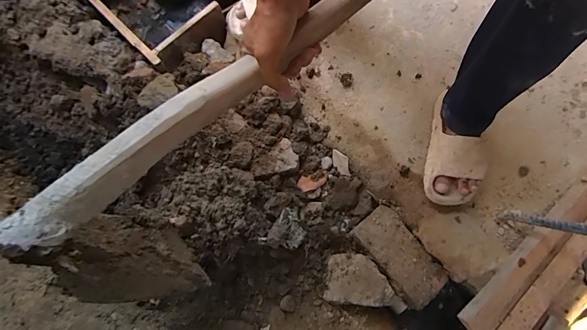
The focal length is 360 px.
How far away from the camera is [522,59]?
1.754ft

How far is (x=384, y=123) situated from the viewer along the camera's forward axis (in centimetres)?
86.2

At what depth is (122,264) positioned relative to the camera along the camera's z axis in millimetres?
513

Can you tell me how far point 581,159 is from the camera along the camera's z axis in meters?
0.800

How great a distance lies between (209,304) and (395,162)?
518mm

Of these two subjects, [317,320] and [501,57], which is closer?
[501,57]

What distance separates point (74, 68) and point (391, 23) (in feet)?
2.648

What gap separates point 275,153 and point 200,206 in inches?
8.67

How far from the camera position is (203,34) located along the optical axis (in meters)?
0.962

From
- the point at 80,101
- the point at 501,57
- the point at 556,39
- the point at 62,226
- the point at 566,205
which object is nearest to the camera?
the point at 62,226

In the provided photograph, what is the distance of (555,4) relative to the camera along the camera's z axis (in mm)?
440

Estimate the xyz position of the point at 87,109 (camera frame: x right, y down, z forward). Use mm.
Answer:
(-503, -135, 925)

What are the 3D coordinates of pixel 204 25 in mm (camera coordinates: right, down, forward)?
(-228, -360, 950)

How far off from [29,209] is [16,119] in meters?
0.789

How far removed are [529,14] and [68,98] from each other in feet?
3.350

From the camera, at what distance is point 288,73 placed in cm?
46.6

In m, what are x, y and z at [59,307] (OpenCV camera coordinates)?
(-0.448, 0.275, 0.725)

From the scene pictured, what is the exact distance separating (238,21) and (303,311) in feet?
2.400

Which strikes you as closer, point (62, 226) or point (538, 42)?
point (62, 226)

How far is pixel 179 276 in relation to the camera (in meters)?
0.568

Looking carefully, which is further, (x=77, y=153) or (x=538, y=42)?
(x=77, y=153)

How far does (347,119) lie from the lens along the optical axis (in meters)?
0.880

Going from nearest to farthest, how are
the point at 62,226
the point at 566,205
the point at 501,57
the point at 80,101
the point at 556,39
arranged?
1. the point at 62,226
2. the point at 556,39
3. the point at 501,57
4. the point at 566,205
5. the point at 80,101
